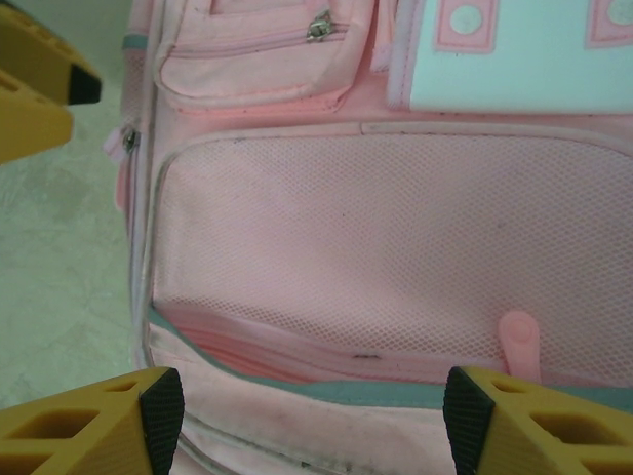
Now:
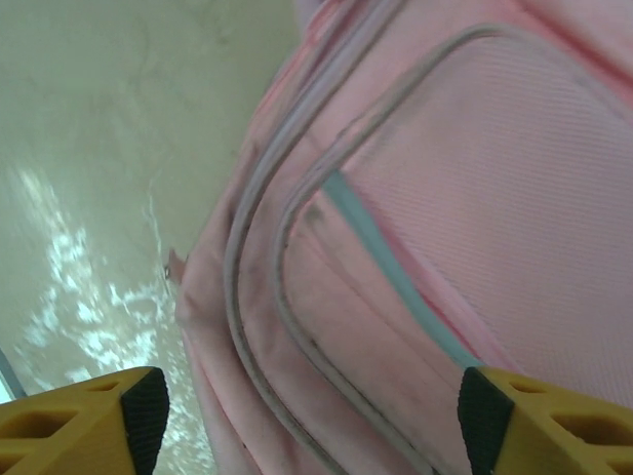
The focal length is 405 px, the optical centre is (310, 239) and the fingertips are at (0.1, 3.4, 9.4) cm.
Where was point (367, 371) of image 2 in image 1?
[237, 417]
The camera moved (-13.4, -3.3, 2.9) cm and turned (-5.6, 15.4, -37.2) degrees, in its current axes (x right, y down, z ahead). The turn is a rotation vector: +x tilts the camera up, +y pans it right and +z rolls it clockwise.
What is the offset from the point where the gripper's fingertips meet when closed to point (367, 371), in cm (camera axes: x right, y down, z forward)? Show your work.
Match in image 1: (237, 417)
Lens distortion: small
Without the rotation = (237, 417) rotated by (5.6, -15.4, 37.2) degrees = (34, 270)
Shift in x = 34 - 367 = -333 px
Pixels from centre = 34 - 310 = -276 px
Depth = (focal length × move right - pixels from centre × move ahead) / shift = (405 × (-13.4) - (-276) × 2.9) / (-333) = (-5427 - (-800.4)) / (-333) = -4626.6 / (-333) = 13.9 cm
Right of the camera = (x - centre x) × depth / focal length = (367 - 310) × 13.9 / 405 = 2.0 cm
Down from the camera = (y - centre y) × depth / focal length = (371 - 239) × 13.9 / 405 = 4.5 cm
From the fingertips = (right, down, depth) - fingertips = (2.0, 4.5, 13.9) - (0.1, 3.4, 9.4) = (1.9, 1.1, 4.5) cm
Is that point where the fingertips would close? no
